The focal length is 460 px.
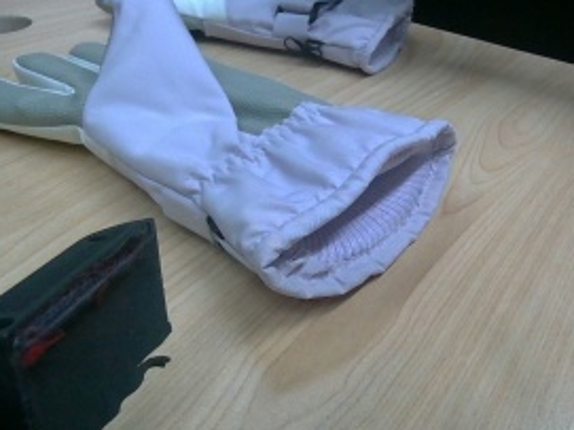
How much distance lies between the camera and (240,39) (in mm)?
348

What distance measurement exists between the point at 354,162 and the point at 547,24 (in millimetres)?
316

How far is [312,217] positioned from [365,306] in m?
0.04

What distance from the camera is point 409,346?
0.470ft

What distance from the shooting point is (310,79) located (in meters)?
0.31

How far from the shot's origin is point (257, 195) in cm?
15.2

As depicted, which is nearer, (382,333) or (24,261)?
(382,333)

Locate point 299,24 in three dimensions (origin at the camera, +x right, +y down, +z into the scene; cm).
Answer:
(1.0, -13.2, 32.0)

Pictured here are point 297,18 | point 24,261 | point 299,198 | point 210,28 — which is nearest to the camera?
point 299,198

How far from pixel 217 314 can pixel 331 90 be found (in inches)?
7.47

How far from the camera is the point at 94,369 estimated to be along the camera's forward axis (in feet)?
0.23

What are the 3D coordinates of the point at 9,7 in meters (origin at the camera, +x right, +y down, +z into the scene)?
(-0.240, -0.181, 0.433)

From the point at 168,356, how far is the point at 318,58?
262 mm

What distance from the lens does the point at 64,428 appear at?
6.4 cm

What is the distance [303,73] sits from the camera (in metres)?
0.32

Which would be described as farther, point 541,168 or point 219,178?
point 541,168

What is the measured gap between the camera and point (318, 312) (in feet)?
0.51

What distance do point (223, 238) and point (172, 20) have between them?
0.12m

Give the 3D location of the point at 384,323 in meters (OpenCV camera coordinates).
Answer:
(0.033, 0.036, 0.151)

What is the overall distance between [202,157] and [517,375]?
0.438 ft

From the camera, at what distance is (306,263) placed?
0.15 metres

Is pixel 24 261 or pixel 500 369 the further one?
pixel 24 261

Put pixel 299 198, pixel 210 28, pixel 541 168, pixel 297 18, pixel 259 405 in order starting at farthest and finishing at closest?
pixel 210 28
pixel 297 18
pixel 541 168
pixel 299 198
pixel 259 405
